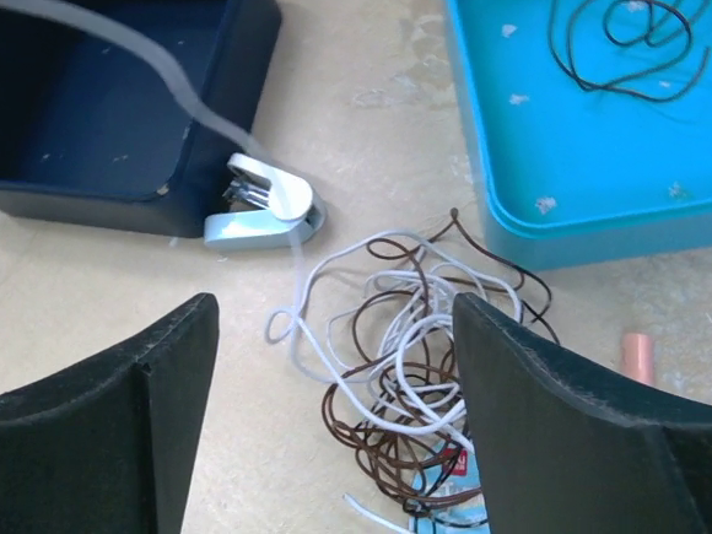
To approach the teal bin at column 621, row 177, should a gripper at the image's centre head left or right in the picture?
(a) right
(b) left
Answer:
a
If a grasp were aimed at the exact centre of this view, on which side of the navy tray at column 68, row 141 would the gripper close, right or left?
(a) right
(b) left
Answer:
a
